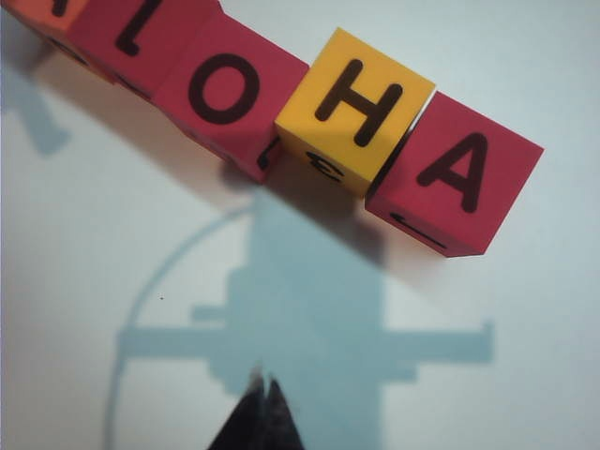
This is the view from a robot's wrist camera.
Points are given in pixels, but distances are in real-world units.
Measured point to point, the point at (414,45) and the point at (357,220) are 10.2 centimetres apart.
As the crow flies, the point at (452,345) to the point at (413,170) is 9.7 centimetres.
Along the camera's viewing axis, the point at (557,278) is 21.8 centimetres out.
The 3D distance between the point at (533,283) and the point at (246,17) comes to 21.1 centimetres.
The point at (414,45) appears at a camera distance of 23.5 centimetres.
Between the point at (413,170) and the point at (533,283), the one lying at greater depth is the point at (533,283).
